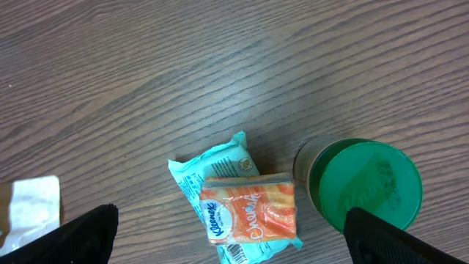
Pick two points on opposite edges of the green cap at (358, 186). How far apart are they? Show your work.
Actual size ~ 6.5 cm
Edges: (318, 188), (422, 183)
Size in pixels = sqrt((422 - 318)**2 + (188 - 183)**2) = 104 px
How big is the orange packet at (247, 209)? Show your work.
Actual size ~ 7.3 cm
Edges: (202, 212), (294, 206)
Size in pixels = sqrt((294 - 202)**2 + (212 - 206)**2) = 92 px
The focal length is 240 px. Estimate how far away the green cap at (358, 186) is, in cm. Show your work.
Distance = focal length * actual size / size in pixels = 240 * 6.5 / 104 = 15.0 cm
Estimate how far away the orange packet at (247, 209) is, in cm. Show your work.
Distance = focal length * actual size / size in pixels = 240 * 7.3 / 92 = 19.0 cm
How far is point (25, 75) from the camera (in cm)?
25.1
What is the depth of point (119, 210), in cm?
24.8
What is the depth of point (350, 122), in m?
0.232
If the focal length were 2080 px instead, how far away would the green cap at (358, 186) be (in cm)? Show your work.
Distance = focal length * actual size / size in pixels = 2080 * 6.5 / 104 = 130.0 cm
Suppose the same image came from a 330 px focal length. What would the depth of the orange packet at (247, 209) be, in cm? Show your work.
Distance = focal length * actual size / size in pixels = 330 * 7.3 / 92 = 26.2 cm
